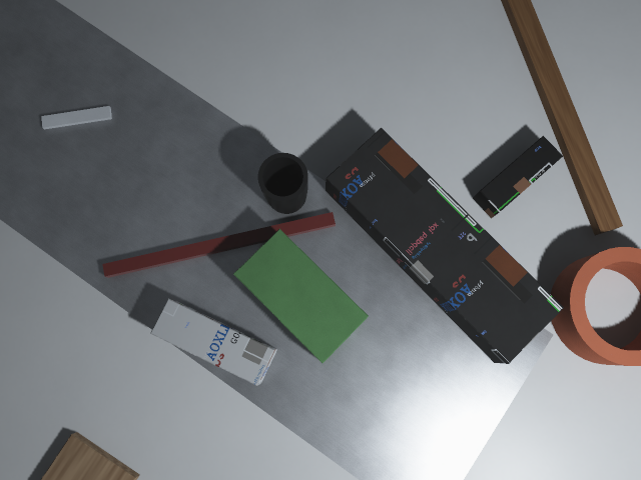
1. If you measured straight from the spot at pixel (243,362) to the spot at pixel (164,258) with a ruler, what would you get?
12.5 centimeters.
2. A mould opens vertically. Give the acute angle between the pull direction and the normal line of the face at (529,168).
0°.
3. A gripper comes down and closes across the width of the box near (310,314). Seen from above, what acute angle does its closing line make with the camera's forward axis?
45°.
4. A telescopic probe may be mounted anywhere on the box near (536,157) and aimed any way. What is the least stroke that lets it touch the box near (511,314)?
2.7 centimeters.
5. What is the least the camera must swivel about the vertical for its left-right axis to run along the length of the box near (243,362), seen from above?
25°.
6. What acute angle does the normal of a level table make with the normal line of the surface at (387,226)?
0°.
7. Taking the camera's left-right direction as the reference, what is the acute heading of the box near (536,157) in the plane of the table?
41°.
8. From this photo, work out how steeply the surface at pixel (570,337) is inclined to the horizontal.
90°.
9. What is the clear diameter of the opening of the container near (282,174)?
3.5 centimeters.
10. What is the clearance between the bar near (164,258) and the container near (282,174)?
0.9 centimeters.
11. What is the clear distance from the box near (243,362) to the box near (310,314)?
2.1 centimeters.
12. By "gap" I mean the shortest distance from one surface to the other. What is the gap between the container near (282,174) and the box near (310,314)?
2.2 centimeters.
